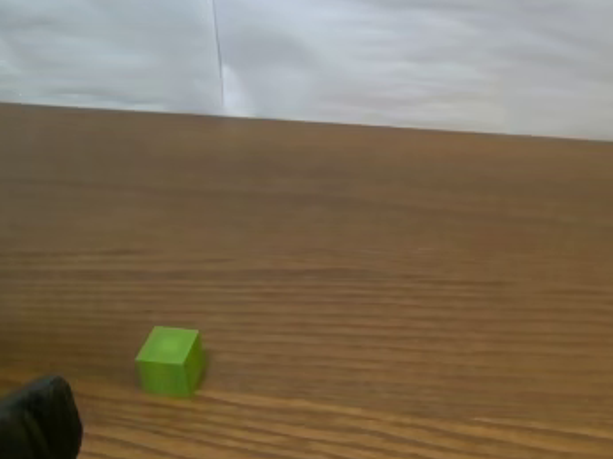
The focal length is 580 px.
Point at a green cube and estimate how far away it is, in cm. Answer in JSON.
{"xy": [170, 358], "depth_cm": 30.8}
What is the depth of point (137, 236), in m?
0.454
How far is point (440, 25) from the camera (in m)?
0.582
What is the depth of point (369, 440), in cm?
29.5
